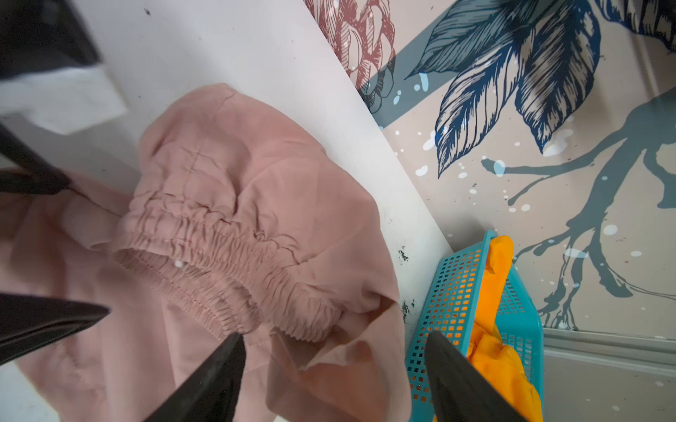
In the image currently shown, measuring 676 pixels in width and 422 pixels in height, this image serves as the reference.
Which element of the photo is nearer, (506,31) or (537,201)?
(506,31)

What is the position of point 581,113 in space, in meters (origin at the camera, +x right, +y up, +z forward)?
(0.338, 0.121, 0.327)

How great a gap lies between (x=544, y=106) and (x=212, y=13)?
47.0cm

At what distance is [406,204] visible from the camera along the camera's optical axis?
0.47 m

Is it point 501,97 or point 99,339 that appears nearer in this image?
point 99,339

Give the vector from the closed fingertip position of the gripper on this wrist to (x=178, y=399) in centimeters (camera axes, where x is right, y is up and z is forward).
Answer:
(-4.0, 0.3, -3.2)

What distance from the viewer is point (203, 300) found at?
193 mm

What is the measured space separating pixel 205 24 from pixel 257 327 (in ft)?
1.09

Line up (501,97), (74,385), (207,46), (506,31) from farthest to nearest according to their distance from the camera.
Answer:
(501,97), (506,31), (207,46), (74,385)

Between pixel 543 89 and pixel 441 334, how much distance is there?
0.41 meters

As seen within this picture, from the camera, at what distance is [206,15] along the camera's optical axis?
29.4 centimetres

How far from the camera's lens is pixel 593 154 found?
34.3 cm

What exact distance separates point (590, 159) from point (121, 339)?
58.2 centimetres

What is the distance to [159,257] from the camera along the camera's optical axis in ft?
0.59

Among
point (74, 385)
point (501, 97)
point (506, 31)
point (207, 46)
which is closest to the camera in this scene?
point (74, 385)

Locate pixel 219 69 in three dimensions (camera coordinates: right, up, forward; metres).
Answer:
(-0.144, 0.157, 0.289)

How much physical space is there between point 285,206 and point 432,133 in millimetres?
355

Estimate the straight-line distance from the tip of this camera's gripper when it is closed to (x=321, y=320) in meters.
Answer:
0.09

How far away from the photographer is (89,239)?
0.17 meters

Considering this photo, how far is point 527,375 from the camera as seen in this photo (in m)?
0.43

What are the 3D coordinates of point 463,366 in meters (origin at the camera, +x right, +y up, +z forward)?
(0.039, -0.046, 0.073)

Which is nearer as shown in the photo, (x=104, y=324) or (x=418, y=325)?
(x=104, y=324)

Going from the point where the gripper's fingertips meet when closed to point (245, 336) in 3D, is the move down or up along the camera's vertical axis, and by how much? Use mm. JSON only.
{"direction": "down", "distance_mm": 53}

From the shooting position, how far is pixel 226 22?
309mm

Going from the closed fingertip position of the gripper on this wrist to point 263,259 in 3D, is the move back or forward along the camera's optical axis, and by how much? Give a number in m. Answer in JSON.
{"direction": "forward", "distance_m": 0.096}

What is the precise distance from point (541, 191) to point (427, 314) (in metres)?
0.28

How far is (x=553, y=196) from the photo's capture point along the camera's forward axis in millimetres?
398
